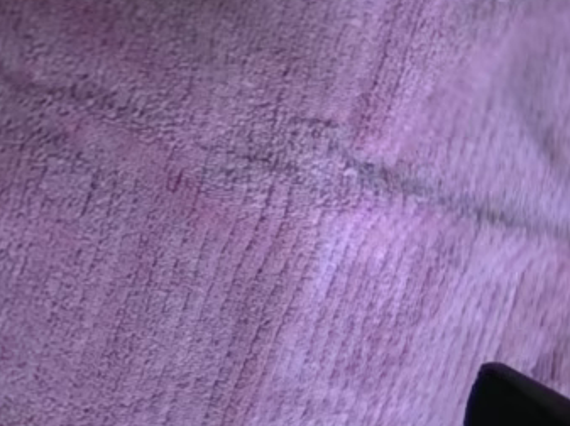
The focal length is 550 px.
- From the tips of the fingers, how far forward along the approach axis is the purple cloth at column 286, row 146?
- 11.3 centimeters
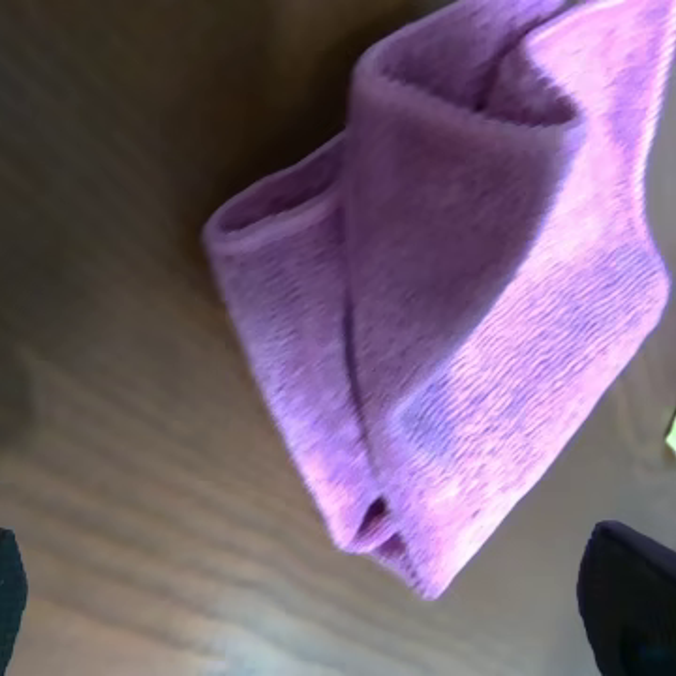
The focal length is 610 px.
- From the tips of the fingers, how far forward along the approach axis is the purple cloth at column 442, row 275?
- 4.5 centimeters
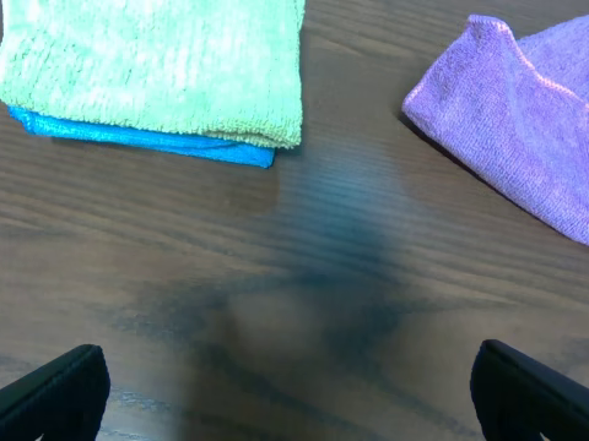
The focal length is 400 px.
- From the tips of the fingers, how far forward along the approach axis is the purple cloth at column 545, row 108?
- 18.9 centimeters
